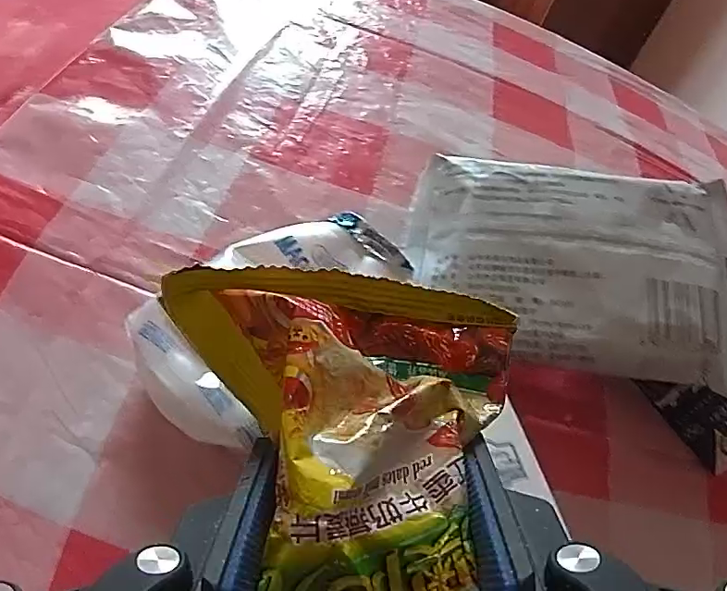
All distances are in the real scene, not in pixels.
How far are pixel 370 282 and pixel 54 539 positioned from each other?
0.360 ft

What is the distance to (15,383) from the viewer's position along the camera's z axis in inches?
5.85

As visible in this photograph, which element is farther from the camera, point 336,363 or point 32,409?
point 32,409

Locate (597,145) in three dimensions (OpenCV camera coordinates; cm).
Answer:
(15.4, -10.0, 34.5)

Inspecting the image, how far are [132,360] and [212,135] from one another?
11.7 cm

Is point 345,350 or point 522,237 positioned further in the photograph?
point 522,237

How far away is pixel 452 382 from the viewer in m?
0.119

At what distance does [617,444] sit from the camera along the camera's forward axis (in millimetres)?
201

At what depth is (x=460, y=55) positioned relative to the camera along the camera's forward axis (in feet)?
1.187

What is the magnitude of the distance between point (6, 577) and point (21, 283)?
0.098m

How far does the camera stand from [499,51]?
0.388 meters

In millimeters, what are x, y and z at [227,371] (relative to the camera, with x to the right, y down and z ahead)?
(-28, 16, 115)

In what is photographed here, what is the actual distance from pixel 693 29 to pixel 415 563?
59.99 inches

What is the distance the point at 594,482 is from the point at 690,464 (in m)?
0.058

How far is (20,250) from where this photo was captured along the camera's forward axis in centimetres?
17.6

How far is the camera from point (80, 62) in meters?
0.247

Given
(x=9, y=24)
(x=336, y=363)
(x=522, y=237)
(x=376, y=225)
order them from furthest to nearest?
(x=9, y=24) > (x=376, y=225) > (x=522, y=237) > (x=336, y=363)

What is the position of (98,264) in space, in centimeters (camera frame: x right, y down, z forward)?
(-9.3, -1.1, 18.3)

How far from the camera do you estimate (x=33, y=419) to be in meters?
0.145

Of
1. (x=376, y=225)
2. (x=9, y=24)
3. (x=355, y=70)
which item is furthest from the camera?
(x=9, y=24)

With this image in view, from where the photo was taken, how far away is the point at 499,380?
12.3cm

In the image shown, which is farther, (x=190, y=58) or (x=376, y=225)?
(x=190, y=58)

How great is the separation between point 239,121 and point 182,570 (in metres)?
0.216
